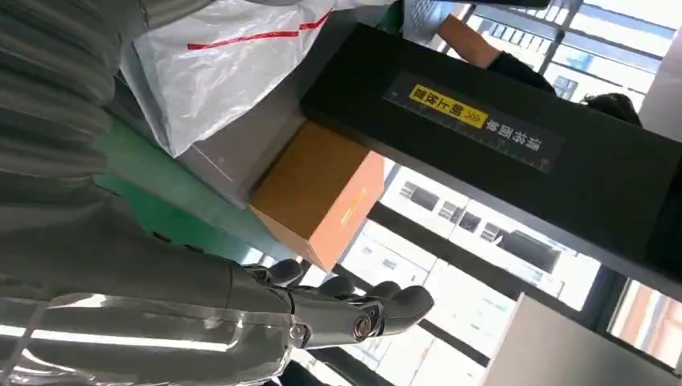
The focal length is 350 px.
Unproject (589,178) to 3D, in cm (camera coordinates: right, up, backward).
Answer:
(26.3, 1.8, -36.5)

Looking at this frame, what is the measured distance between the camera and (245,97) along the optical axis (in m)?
0.269

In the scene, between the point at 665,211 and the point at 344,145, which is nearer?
the point at 665,211

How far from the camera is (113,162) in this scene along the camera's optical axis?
0.286 m

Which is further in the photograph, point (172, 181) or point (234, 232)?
point (234, 232)

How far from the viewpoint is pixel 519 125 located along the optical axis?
395 mm

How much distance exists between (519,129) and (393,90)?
153 mm

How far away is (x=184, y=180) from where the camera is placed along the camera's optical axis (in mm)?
365

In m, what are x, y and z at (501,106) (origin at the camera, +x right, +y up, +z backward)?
(0.188, 0.104, -0.406)

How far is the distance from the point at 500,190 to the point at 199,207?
34.5cm

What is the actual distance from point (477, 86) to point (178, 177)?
1.169 ft

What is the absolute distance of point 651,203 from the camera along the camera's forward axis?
0.346 m

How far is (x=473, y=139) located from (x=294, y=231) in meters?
0.254

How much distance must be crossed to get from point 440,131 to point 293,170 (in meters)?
0.202

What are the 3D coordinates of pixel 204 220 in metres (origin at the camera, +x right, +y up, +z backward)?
(-0.173, -0.032, -0.438)

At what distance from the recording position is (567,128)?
15.14 inches

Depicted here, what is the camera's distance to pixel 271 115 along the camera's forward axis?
414 millimetres

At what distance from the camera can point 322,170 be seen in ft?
1.577

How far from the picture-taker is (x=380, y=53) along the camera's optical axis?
45.3 cm

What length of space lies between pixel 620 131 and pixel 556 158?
0.240 feet
